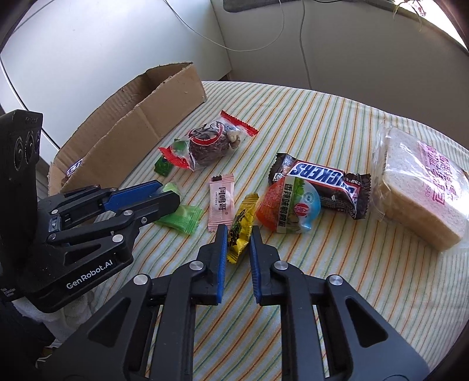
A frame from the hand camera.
depth reading for the orange egg packet at pixel (289,205) ... 11.4 cm
the small yellow snack packet at pixel (242,217) z distance from camera ... 11.2 cm
the torn cardboard box camera range ... 18.0 cm
